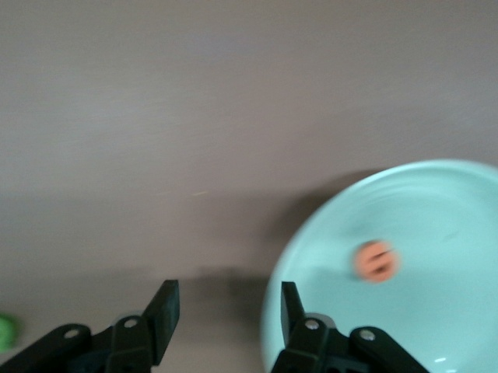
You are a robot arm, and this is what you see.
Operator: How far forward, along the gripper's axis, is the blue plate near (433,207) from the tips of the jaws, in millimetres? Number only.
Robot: 35
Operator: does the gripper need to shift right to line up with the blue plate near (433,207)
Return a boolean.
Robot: true
